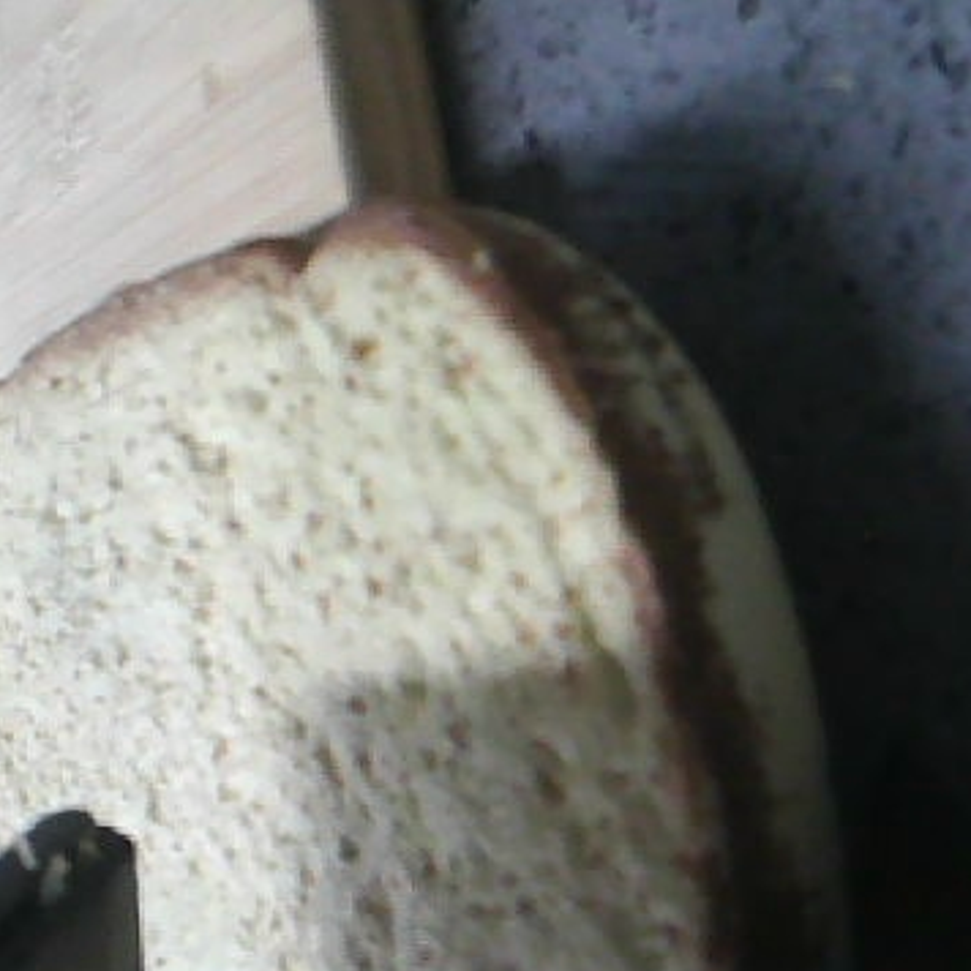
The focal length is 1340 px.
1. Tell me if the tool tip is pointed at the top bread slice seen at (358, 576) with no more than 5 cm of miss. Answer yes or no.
Yes.
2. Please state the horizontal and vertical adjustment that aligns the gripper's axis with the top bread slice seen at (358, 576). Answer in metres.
0.013 to the left and 0.023 up
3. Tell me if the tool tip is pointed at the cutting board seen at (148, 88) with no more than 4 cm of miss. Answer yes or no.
No.
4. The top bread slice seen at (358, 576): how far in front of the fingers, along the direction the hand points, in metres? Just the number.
0.019
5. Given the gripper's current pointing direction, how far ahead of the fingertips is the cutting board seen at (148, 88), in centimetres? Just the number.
8.7
